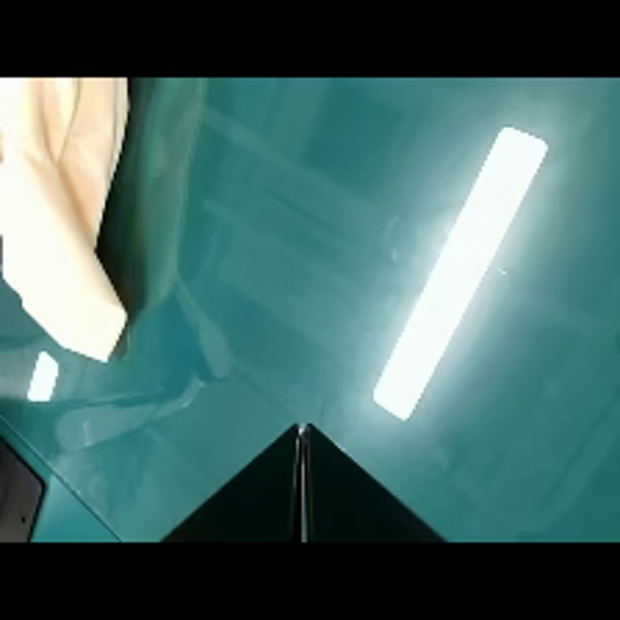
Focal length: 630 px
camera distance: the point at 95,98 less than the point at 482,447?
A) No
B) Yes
A)
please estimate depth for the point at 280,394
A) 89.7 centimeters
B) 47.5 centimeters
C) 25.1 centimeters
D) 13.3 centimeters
B)
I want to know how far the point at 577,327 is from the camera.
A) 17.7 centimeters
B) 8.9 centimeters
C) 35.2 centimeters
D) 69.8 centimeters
C)
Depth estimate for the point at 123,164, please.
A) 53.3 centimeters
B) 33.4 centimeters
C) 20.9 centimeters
A)
